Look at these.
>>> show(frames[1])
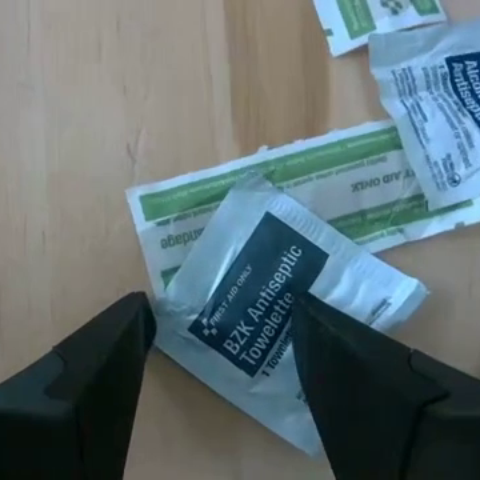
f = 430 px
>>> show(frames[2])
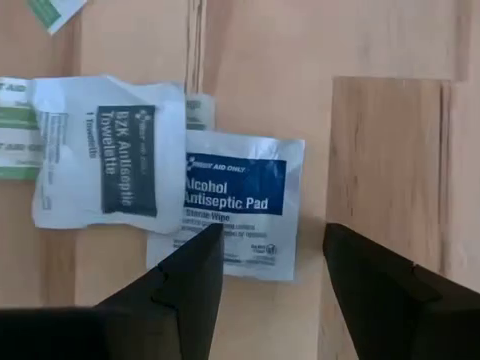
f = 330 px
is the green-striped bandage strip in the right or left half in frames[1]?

right

